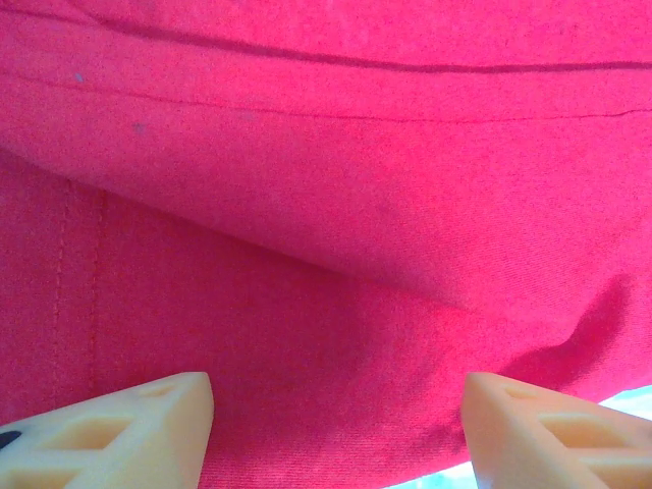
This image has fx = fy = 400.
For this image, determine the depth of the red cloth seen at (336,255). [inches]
4.2 inches
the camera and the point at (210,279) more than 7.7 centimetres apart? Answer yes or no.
Yes
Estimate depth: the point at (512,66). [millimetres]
124 millimetres
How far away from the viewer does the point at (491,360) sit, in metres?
0.120 metres
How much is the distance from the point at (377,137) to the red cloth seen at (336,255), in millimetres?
34 millimetres
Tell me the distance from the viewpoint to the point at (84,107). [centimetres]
8.6 centimetres
